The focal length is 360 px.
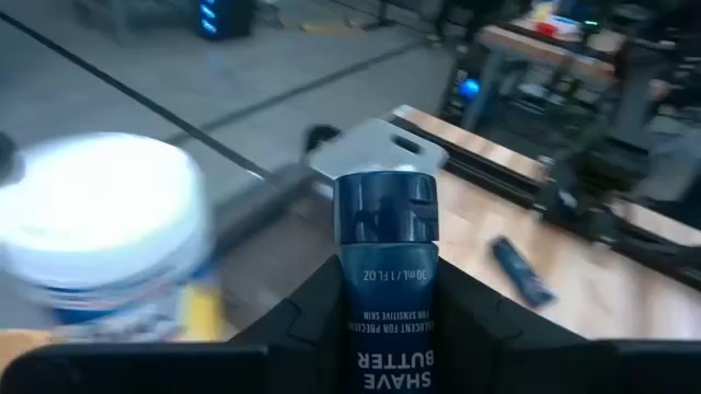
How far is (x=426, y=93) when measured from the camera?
10.377 feet

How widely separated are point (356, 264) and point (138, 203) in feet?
0.519

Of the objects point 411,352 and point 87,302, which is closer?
point 411,352

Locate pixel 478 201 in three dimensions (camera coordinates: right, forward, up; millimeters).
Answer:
(213, 604, -2)

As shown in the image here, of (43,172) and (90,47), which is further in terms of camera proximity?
(90,47)

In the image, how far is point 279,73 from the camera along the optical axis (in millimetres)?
2976

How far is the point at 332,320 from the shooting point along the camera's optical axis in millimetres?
69

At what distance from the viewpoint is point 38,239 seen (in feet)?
0.544

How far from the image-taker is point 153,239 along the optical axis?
0.188 meters

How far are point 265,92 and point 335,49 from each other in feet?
4.242

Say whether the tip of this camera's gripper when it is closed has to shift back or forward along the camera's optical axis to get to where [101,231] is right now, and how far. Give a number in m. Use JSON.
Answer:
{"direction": "forward", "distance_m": 0.064}

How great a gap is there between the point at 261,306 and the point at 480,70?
2.408 m

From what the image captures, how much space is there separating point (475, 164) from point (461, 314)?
64.0cm

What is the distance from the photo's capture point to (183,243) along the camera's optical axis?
0.679ft

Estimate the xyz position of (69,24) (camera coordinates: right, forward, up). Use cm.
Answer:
(-241.5, 299.0, 150.0)

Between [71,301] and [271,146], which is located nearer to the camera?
[71,301]

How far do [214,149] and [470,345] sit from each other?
2.153 meters

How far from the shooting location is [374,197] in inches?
3.44

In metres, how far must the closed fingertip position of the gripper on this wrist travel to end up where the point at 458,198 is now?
0.523

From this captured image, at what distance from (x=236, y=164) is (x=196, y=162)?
8.10 inches

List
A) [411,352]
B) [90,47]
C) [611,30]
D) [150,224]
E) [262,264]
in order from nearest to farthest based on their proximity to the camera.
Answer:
[411,352] → [150,224] → [262,264] → [611,30] → [90,47]

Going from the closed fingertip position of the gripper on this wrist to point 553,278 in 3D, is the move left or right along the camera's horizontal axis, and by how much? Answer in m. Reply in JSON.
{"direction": "right", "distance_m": 0.273}

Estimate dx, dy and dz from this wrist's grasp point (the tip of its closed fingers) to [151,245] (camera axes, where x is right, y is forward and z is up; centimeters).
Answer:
(-11.7, 7.8, -0.5)

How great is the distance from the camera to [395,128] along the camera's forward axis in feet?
1.984

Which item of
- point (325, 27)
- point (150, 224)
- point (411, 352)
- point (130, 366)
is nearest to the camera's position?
point (130, 366)

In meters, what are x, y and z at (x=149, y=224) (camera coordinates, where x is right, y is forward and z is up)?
(-0.107, 0.186, -0.013)

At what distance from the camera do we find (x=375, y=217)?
0.086m
